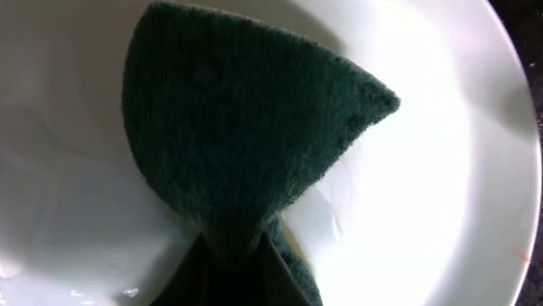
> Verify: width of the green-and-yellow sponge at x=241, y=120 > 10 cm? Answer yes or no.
no
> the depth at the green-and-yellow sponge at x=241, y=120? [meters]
0.073
